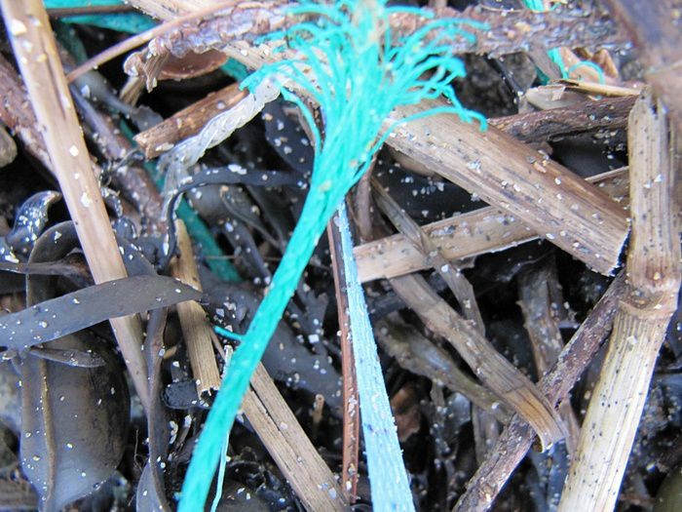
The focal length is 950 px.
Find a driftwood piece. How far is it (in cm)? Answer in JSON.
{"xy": [503, 176], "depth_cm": 16.6}
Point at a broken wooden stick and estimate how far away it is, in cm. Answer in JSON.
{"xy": [346, 368], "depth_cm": 17.8}
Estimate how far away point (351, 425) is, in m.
0.178
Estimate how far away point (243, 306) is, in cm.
18.6
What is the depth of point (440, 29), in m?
0.148
